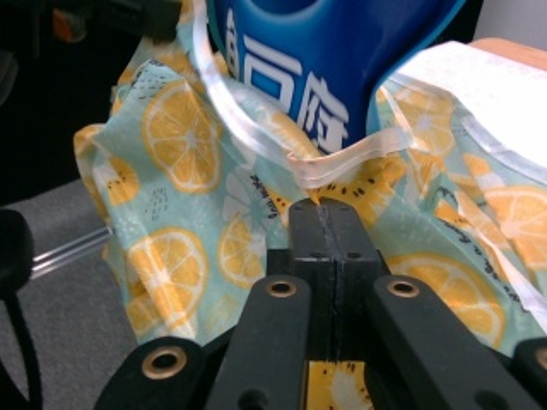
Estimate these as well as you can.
Q1. the depth at the surface at (33, 77)?
A. 50.2 cm
B. 106.1 cm
C. 23.8 cm
D. 11.2 cm
A1. B. 106.1 cm

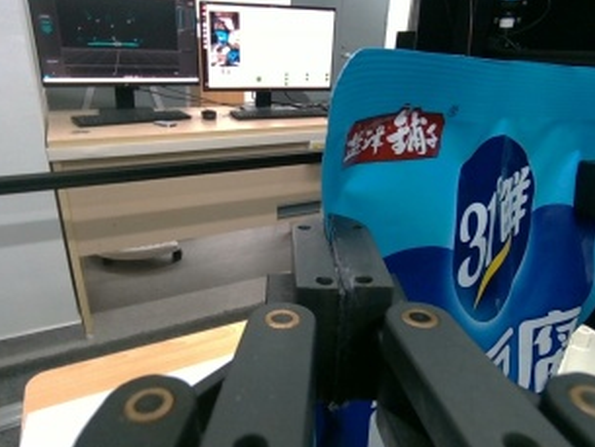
Q2. the depth at the surface at (139, 30)?
A. 79.3 cm
B. 38.6 cm
C. 162.7 cm
A2. C. 162.7 cm

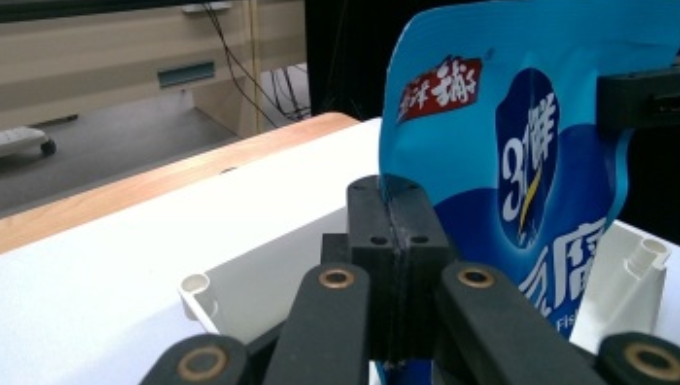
Q3. the depth at the pouch at pixel (510, 148)?
A. 4.7 cm
B. 8.5 cm
C. 15.3 cm
A3. C. 15.3 cm

